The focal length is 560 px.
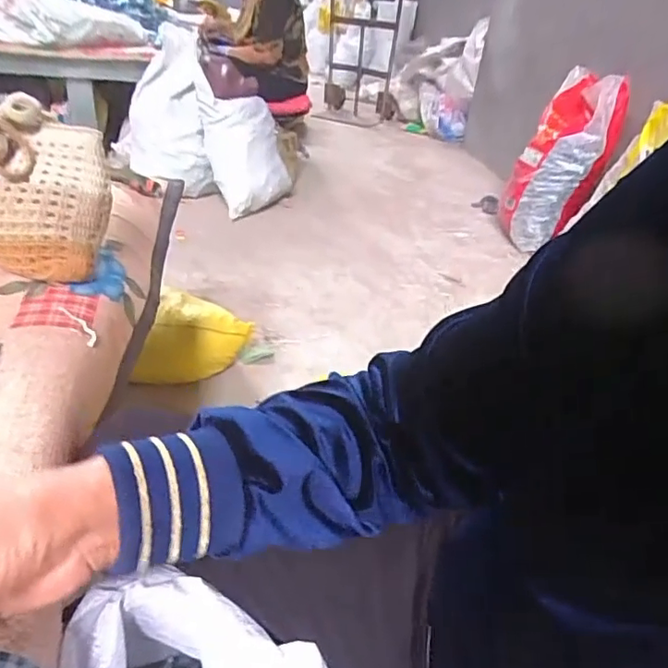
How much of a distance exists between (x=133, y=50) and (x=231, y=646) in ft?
8.208

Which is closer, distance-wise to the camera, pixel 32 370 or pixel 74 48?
pixel 32 370

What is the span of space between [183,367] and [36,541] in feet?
3.537

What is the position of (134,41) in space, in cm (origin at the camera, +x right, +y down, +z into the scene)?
(-83.1, -121.4, 235.3)

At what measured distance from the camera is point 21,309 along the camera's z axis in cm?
53.6

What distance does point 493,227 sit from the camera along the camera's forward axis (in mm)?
2522

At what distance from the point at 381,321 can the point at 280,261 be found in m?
0.456

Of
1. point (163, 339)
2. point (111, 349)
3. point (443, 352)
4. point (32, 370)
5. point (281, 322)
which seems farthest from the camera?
point (281, 322)

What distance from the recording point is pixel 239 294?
5.591 feet

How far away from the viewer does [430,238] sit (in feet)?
7.475

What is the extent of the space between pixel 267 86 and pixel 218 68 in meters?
0.633

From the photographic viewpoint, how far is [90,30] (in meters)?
2.049

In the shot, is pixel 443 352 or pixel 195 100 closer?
pixel 443 352

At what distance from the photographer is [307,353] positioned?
58.66 inches

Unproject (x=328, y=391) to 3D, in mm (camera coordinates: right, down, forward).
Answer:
(-4, 36, 349)

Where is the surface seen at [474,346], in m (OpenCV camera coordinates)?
(0.075, 0.007, 0.303)

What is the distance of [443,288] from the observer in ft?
6.555

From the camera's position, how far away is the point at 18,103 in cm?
56.6

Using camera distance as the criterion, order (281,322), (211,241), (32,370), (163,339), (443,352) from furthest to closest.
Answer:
(211,241)
(281,322)
(163,339)
(32,370)
(443,352)

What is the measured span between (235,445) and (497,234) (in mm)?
2335

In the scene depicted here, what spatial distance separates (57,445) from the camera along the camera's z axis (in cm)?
40.9

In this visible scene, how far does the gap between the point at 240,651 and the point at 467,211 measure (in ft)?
8.042

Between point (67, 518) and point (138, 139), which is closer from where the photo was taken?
point (67, 518)
